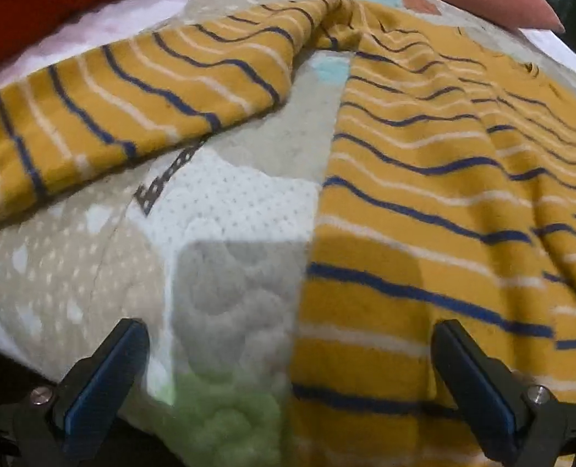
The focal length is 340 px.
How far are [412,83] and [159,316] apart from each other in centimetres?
23.0

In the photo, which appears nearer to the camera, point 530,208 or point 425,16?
point 530,208

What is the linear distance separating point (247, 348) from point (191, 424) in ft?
0.123

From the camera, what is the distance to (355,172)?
0.485 ft

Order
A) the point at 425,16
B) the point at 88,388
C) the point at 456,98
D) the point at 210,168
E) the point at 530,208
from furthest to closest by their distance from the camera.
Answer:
the point at 425,16 → the point at 456,98 → the point at 530,208 → the point at 210,168 → the point at 88,388

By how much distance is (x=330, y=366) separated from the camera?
0.339 feet

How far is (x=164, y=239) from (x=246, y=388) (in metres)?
0.063

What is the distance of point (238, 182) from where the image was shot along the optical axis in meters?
0.145

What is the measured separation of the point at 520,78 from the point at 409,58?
19.3 cm

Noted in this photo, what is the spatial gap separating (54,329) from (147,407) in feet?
0.167

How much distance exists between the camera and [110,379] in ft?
0.263

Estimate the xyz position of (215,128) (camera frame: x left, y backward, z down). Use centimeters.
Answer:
(3.5, -15.6, -5.1)

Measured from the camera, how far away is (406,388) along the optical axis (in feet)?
0.332

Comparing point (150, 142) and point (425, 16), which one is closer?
point (150, 142)

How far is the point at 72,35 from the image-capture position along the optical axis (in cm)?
24.8

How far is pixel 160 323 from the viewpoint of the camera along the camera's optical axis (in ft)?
0.367

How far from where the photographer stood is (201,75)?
0.568 ft

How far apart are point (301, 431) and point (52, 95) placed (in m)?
0.221

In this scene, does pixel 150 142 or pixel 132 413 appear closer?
pixel 132 413

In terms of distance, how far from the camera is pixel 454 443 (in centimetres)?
9.5

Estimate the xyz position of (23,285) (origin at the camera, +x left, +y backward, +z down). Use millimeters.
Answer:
(116, -114, 24)

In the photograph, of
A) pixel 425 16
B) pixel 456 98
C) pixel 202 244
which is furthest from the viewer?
pixel 425 16

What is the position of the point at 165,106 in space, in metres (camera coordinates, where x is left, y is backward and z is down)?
(0.063, -0.157, -0.065)
